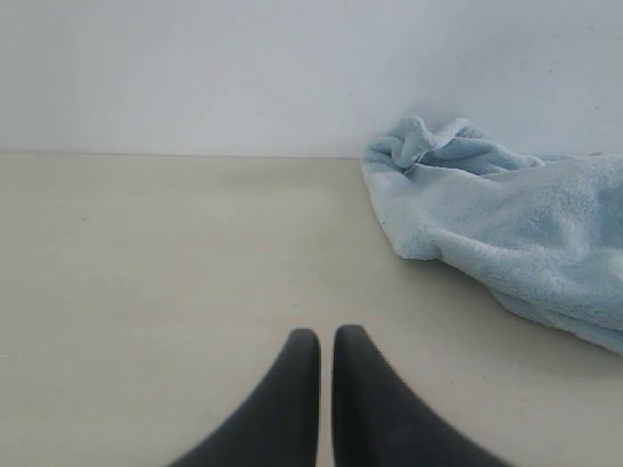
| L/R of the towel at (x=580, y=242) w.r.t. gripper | right |
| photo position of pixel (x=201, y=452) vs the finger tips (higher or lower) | lower |
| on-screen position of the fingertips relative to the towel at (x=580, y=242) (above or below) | below |
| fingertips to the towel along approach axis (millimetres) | 313 |
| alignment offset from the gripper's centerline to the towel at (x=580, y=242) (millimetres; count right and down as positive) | 197, 81 |
